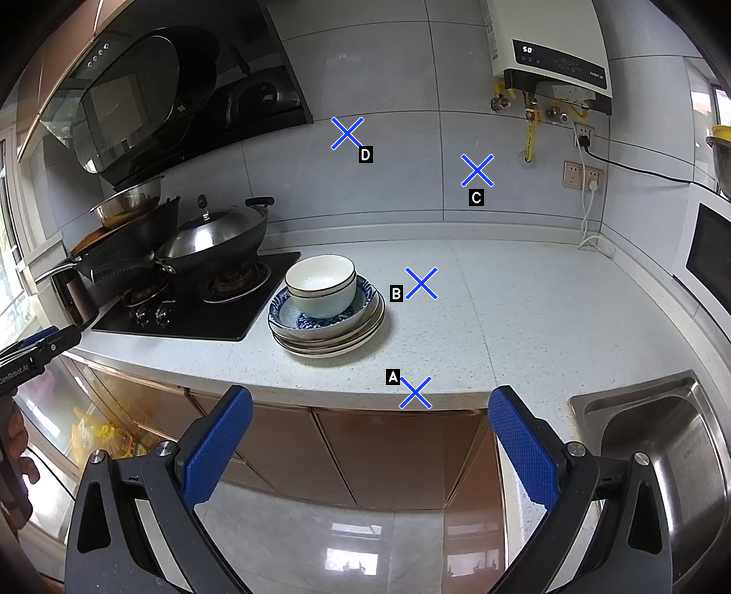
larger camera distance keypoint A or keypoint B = keypoint B
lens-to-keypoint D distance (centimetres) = 64
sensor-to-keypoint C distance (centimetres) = 66
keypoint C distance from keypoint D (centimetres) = 36
